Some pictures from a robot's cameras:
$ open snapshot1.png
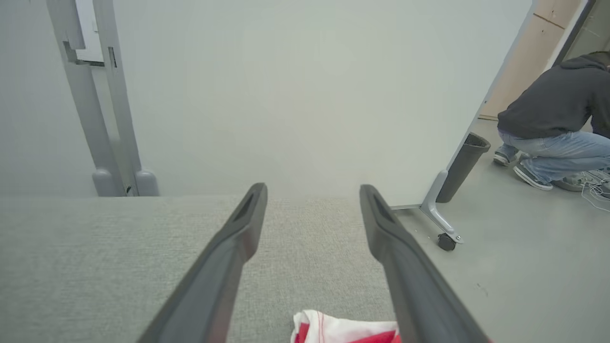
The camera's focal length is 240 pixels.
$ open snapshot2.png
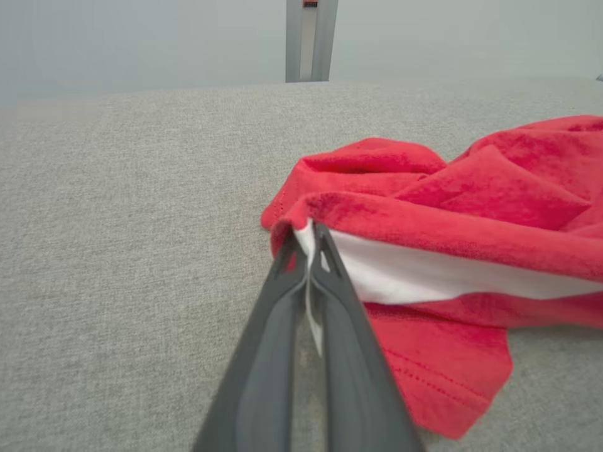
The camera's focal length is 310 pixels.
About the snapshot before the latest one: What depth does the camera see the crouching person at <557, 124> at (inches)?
46.7 inches
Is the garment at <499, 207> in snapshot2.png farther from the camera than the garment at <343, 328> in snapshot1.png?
no
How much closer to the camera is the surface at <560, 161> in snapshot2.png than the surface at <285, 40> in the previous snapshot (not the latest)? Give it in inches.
12.8 inches
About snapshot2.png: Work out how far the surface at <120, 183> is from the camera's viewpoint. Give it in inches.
7.9 inches
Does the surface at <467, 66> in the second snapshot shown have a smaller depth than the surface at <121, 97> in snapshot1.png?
no
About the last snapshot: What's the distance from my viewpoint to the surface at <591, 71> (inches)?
34.0 inches
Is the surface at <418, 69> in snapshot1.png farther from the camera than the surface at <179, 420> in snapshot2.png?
yes
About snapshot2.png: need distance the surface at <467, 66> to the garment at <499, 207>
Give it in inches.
30.2 inches
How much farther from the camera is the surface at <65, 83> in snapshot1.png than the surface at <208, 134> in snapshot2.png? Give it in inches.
6.9 inches
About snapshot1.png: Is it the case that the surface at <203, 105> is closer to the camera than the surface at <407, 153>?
yes
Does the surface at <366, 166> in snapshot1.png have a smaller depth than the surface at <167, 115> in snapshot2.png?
no
